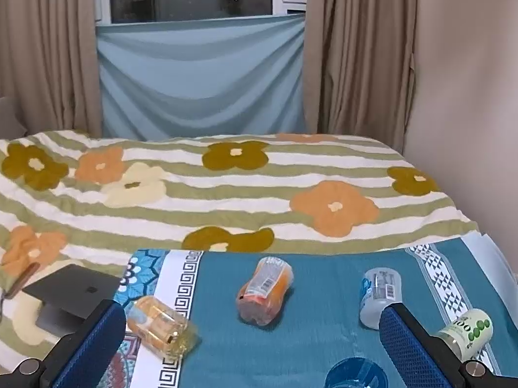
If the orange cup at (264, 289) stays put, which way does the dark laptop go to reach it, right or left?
right

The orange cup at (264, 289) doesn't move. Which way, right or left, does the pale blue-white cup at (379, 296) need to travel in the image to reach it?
left

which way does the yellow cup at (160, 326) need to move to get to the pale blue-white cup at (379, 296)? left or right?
right

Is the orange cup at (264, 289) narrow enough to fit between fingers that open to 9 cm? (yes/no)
yes

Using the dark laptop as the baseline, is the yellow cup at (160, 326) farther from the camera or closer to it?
closer

